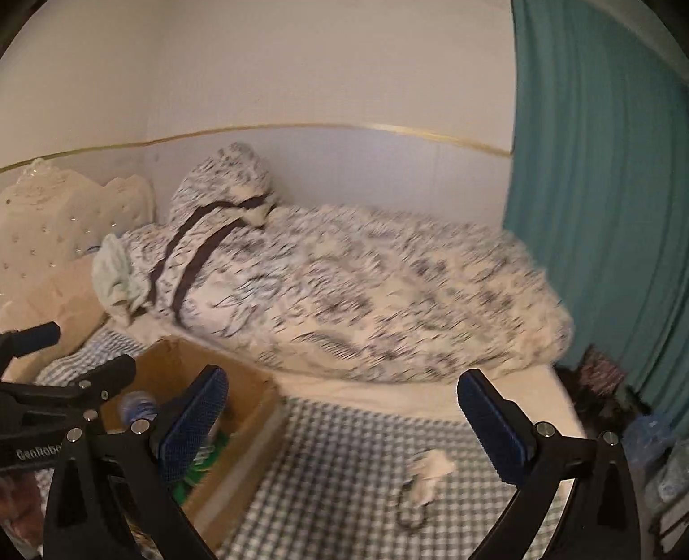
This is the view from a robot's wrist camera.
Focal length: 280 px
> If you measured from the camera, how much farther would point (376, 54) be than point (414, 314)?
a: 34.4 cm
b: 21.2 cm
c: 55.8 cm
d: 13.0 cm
a
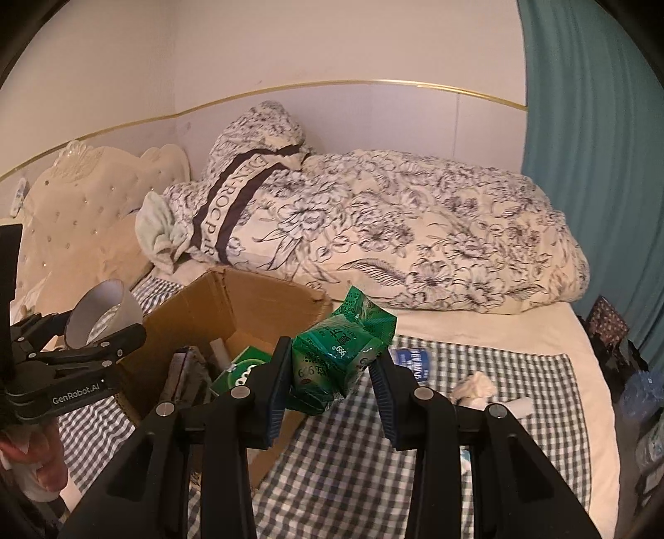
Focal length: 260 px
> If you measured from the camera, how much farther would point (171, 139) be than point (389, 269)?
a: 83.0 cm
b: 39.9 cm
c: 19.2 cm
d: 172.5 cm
a
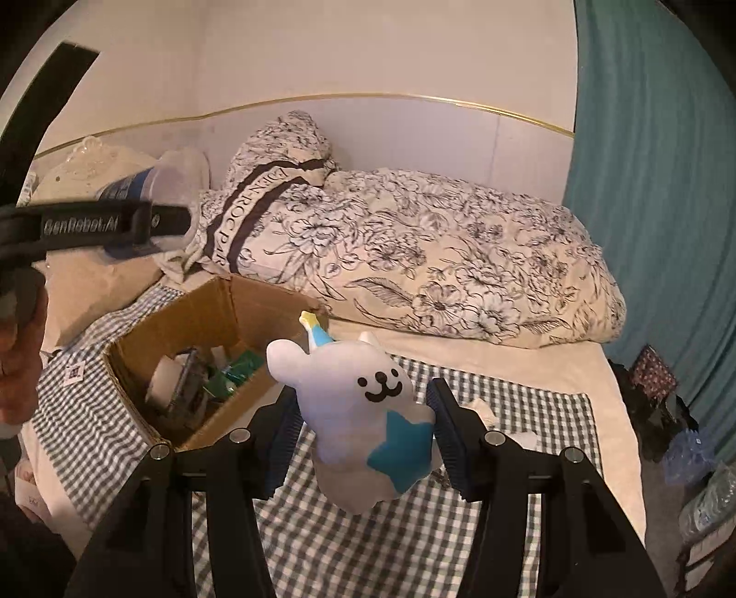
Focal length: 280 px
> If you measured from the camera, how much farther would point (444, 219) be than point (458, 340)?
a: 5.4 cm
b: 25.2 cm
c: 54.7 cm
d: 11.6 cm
d
